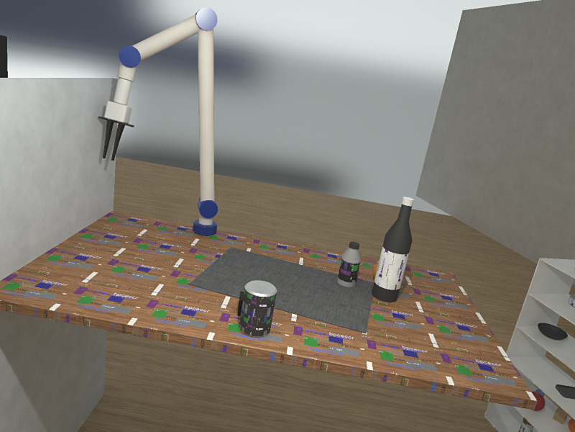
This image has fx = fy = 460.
Query: What's the depth to the can at <257, 308>?
Result: roughly 1.02 m
Query: Pick the nearer of the spot at <212, 119> and the bottle at <394, 256>.
Result: the bottle at <394, 256>
Query: What distance separates the can at <257, 308> from the spot at <234, 289>?
Result: roughly 0.24 m
Query: Judge whether the spot at <234, 289> lies more than 2 m away from the camera. Yes or no?
Result: no
Query: distance camera the spot at <29, 200>
Result: roughly 1.16 m
